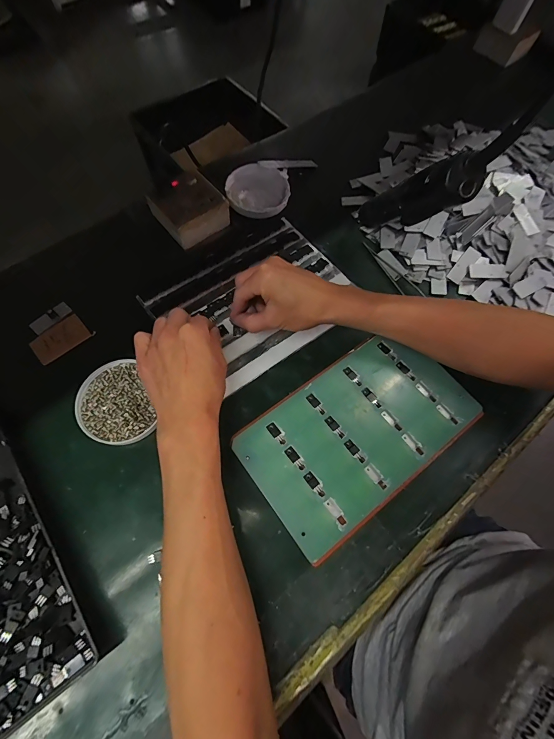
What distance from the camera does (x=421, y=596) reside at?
16.46 inches

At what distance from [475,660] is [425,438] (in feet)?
0.663

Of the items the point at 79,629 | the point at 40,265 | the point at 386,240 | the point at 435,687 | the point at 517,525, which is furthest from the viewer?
the point at 517,525

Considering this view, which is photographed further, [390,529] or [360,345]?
[360,345]

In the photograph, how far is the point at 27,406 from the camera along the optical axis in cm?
61.2

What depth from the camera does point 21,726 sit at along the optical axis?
0.268 m

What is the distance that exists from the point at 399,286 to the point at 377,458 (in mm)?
250

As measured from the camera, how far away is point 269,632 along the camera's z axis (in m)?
0.303

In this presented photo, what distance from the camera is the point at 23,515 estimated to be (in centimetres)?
32.1

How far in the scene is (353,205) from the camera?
515 mm

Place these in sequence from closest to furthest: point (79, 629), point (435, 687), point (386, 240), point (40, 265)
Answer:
1. point (79, 629)
2. point (435, 687)
3. point (386, 240)
4. point (40, 265)

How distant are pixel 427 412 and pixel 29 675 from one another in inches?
17.34

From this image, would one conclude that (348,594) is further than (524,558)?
No

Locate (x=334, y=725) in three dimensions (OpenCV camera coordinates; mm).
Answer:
(125, 776, 707)

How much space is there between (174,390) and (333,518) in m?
0.197

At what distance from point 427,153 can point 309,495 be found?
600 mm

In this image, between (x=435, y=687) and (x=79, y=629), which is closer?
(x=79, y=629)

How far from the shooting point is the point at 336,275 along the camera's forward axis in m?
0.460

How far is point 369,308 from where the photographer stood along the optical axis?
33.9 cm

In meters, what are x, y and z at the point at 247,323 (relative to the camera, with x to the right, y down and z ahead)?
(-0.034, -0.052, 0.371)

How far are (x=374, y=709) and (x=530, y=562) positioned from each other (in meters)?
0.280

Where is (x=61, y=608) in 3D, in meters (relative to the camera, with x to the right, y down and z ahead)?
(-0.193, 0.214, 0.290)

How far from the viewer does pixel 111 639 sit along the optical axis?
0.290 meters
